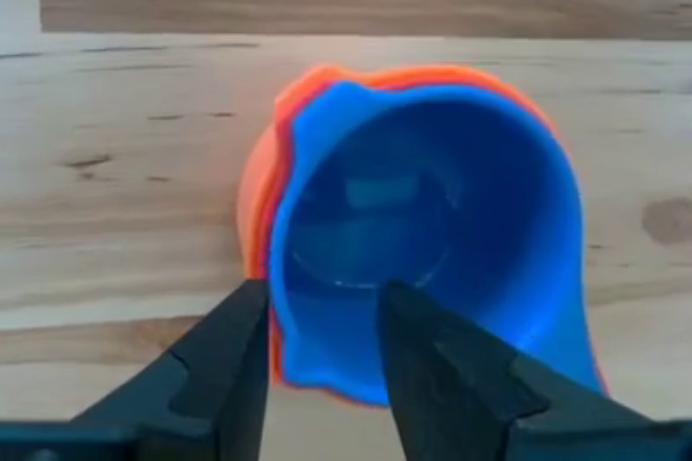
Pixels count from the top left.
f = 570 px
1. Name the side of the orange cup at pixel (261, 203) where the blue cup at pixel (425, 240) isn't, right or left.
a) right
b) left
b
2. Would pulling the blue cup at pixel (425, 240) toward the orange cup at pixel (261, 203) mean dragging it to the right in the image?
a) yes
b) no
b
